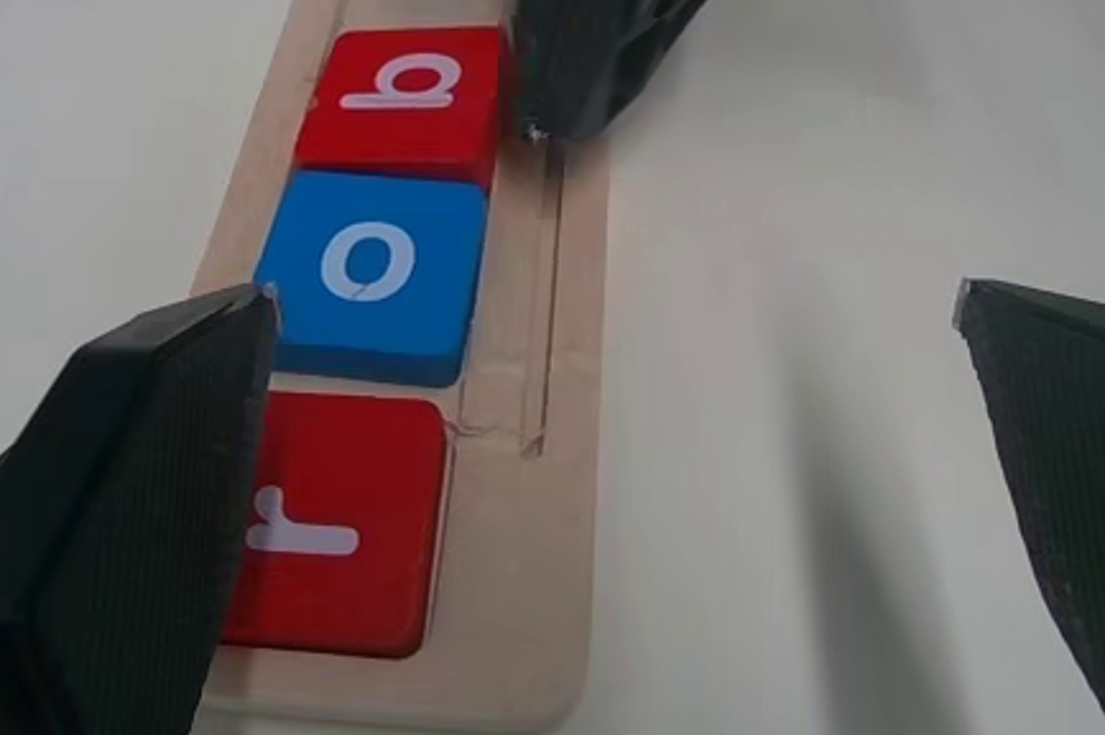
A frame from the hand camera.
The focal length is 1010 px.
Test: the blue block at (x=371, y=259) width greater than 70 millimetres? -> no
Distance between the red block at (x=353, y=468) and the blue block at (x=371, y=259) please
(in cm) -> about 3 centimetres
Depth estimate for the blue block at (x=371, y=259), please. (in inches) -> about 6 inches
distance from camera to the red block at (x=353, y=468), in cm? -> about 12 centimetres
